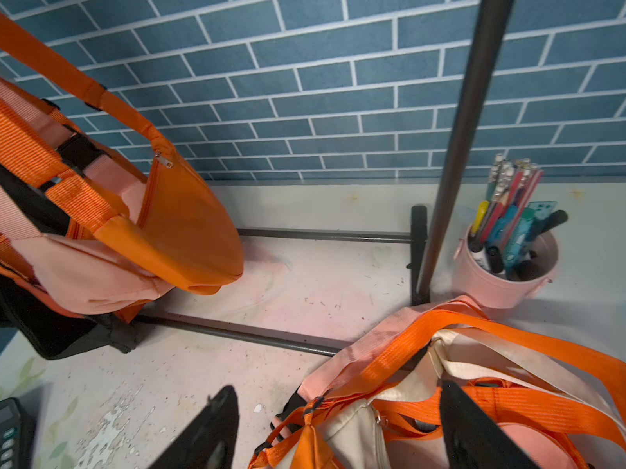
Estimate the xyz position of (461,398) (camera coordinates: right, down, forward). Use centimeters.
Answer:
(4.6, 4.7, 7.7)

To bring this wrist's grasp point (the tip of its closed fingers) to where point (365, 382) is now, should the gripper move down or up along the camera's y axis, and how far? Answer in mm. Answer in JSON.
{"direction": "down", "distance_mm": 107}

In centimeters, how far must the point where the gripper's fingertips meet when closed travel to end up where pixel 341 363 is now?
27.6

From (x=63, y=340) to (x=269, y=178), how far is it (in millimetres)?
448

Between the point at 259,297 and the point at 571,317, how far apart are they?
0.460m

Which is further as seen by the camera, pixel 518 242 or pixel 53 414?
pixel 53 414

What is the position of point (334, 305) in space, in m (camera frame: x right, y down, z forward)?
(0.037, 0.109, 0.422)

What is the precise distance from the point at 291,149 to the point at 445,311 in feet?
1.358

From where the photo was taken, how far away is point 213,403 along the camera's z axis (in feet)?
0.274

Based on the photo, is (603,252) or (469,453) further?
(603,252)

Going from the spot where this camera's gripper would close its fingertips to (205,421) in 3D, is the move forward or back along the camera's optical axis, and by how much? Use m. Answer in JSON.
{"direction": "back", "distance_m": 0.017}

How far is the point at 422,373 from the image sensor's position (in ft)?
0.965

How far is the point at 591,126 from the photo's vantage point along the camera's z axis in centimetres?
36.6

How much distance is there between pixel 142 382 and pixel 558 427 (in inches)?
22.16

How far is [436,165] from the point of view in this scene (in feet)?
1.660

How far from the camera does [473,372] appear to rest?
0.293 metres

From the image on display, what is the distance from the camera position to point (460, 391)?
80 mm

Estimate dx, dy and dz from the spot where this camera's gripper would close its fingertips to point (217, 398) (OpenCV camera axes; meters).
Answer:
(-0.038, -0.004, -0.007)

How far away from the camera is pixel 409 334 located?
0.323 meters

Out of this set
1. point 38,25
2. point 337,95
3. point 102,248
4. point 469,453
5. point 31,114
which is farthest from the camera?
point 38,25

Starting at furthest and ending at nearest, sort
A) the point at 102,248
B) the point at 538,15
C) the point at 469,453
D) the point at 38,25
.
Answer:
the point at 38,25 → the point at 538,15 → the point at 102,248 → the point at 469,453

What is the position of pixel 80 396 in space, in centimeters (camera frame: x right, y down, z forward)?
(-38.2, 25.1, 45.7)

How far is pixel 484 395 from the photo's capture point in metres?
0.285

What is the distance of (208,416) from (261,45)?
0.468m

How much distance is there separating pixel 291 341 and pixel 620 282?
473 millimetres

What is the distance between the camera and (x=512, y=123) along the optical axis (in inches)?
15.64
